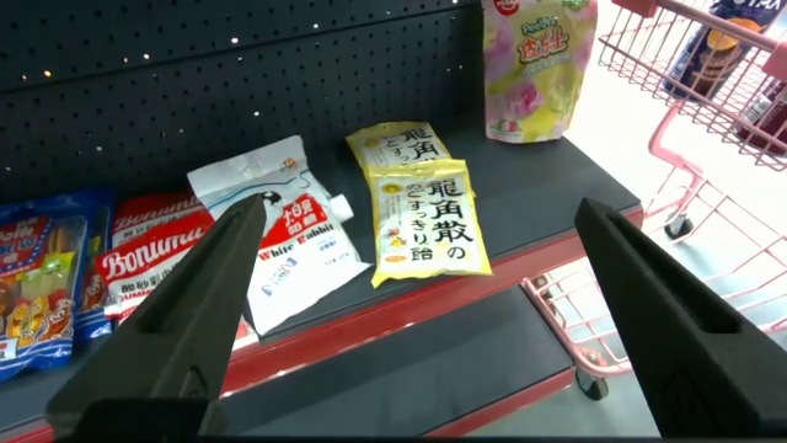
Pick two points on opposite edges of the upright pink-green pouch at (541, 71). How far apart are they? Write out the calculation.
Physical span ≈ 14.6 cm
Endpoints: (485, 71), (584, 71)
Span in the image = 584 - 485 = 99 px
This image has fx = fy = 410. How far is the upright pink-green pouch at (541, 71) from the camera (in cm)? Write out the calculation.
Depth = focal length × physical span / span in the image = 410 × 14.6 / 99 = 60.5 cm
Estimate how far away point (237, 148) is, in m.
0.56
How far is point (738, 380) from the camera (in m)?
0.07
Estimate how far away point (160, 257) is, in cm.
41.9
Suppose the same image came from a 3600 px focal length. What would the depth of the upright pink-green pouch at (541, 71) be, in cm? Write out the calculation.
Depth = focal length × physical span / span in the image = 3600 × 14.6 / 99 = 530.9 cm
